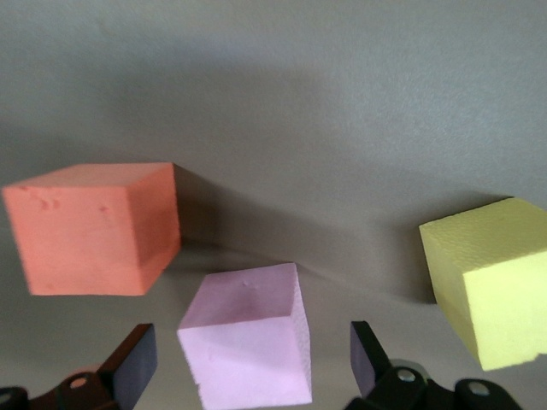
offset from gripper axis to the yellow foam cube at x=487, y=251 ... Right: 11.5 centimetres, then up: 3.8 centimetres.
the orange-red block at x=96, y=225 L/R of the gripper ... Left.
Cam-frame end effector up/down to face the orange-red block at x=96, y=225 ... Up.
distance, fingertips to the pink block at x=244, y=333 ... 0.7 centimetres.
